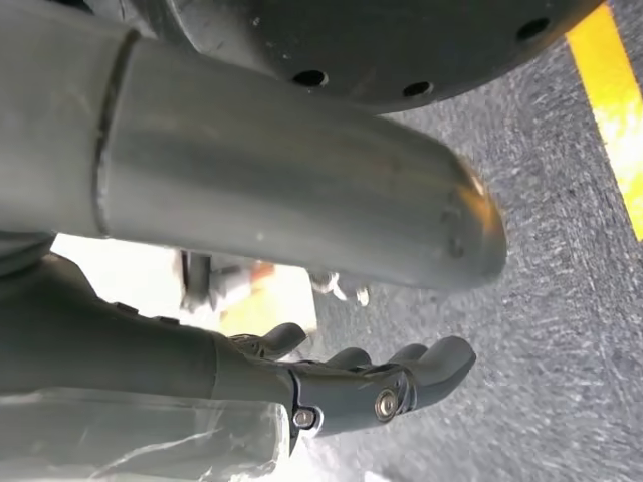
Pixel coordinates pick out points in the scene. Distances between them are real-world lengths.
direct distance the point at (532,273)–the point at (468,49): 463 mm
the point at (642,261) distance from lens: 394 mm
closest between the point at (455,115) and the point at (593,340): The point at (593,340)
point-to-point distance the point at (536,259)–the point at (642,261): 113 mm
